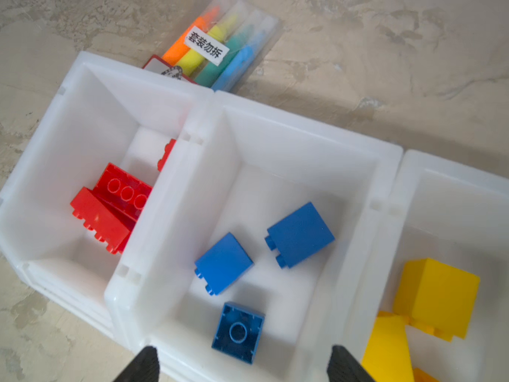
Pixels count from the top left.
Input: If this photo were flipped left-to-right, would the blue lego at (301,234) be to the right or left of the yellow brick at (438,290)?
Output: right
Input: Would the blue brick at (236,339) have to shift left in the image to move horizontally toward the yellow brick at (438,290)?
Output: no
